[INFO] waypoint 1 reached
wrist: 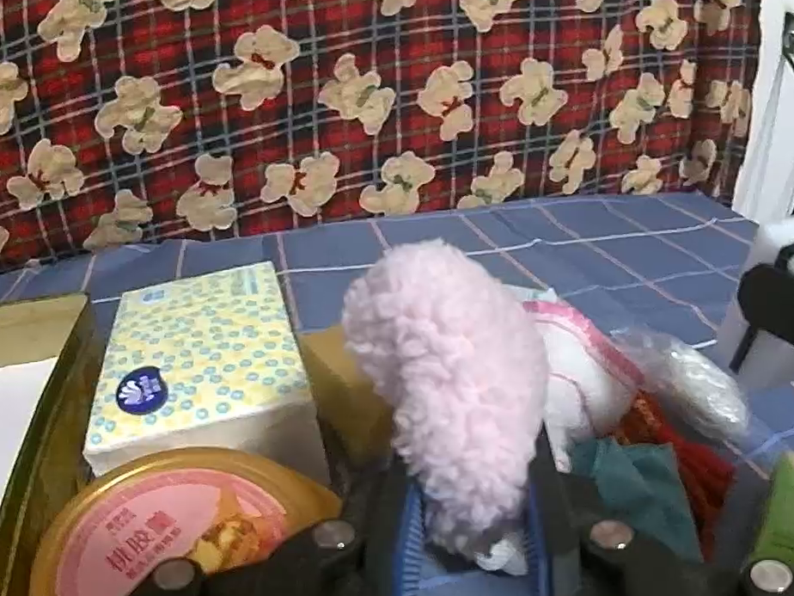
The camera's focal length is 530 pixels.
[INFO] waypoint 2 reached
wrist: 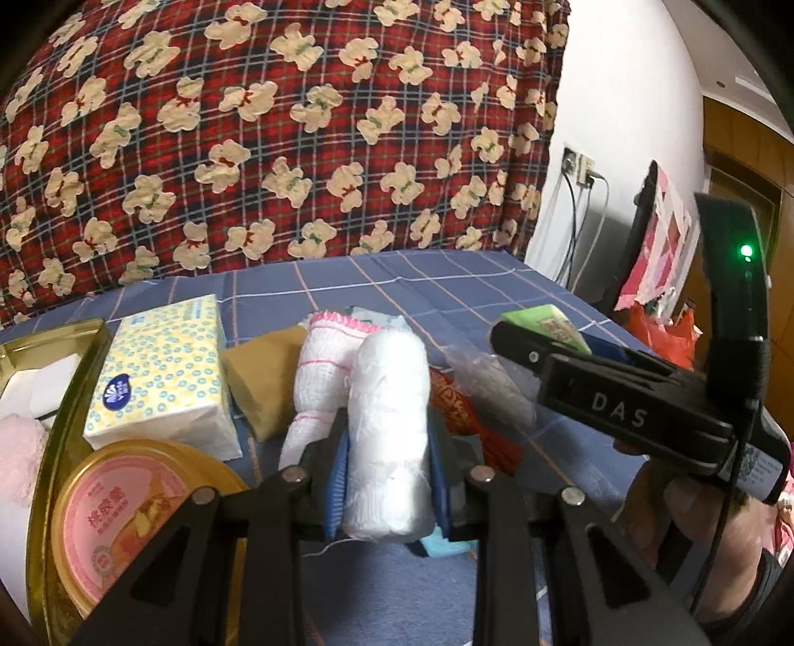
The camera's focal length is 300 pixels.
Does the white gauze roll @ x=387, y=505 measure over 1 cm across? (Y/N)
Y

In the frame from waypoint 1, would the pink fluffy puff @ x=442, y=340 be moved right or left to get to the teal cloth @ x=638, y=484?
right

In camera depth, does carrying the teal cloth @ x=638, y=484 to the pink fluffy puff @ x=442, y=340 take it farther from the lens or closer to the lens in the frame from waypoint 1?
closer

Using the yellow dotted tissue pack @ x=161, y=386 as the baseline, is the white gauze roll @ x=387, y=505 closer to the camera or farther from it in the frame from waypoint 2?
closer

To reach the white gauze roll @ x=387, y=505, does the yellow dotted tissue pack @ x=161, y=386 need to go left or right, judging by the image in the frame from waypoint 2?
right

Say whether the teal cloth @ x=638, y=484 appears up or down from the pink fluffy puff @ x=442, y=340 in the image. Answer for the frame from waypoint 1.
down

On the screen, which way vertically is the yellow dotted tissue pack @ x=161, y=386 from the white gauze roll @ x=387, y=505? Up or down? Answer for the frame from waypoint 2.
up

